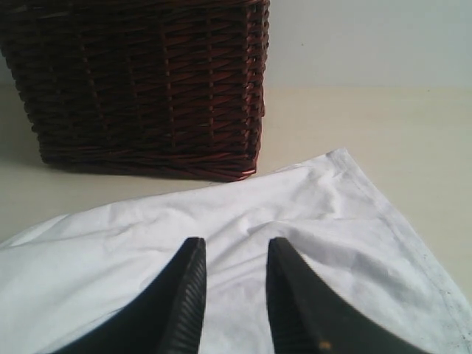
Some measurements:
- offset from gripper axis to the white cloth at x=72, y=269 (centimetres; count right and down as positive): -14.1, 12.9
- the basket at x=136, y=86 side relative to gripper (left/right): left
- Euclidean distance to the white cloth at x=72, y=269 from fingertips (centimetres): 25.6
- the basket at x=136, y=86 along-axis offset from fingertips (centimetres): 29.0
